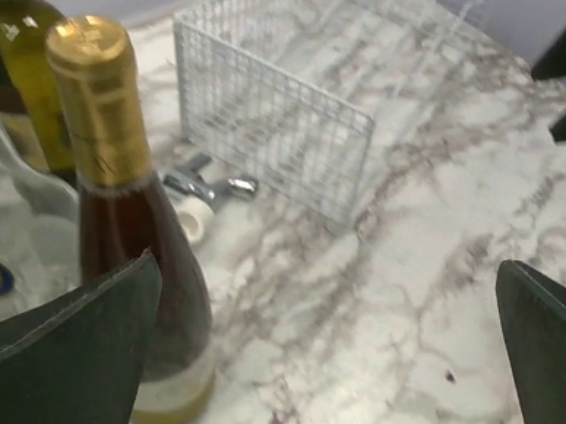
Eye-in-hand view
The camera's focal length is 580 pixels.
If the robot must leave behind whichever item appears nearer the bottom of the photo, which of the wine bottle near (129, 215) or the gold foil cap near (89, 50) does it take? The gold foil cap
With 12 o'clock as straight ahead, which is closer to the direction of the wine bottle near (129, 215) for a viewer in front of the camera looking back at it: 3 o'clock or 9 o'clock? 3 o'clock
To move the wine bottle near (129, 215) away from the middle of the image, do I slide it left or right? Left
